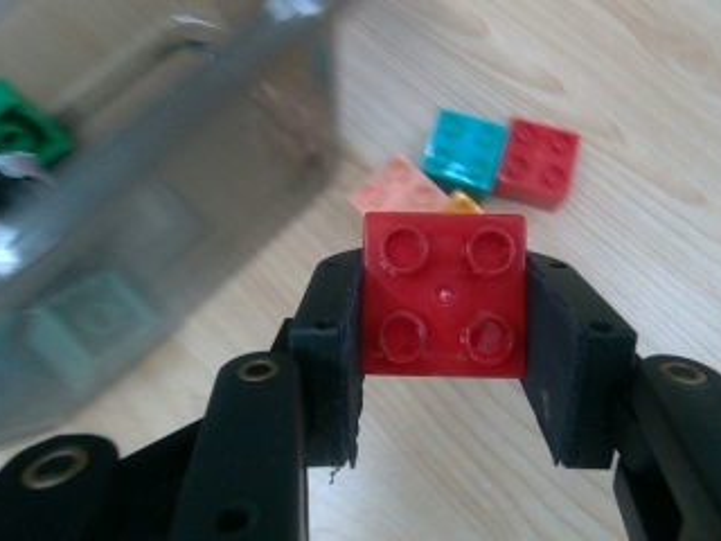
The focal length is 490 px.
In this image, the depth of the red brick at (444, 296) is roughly 9.8 cm.
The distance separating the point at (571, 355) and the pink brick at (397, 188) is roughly 14.5 cm.
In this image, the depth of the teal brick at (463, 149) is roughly 21.2 cm.
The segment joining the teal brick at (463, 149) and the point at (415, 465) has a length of 13.7 cm.
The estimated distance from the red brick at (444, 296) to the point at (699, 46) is 23.8 cm.
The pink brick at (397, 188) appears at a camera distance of 21.0 cm.
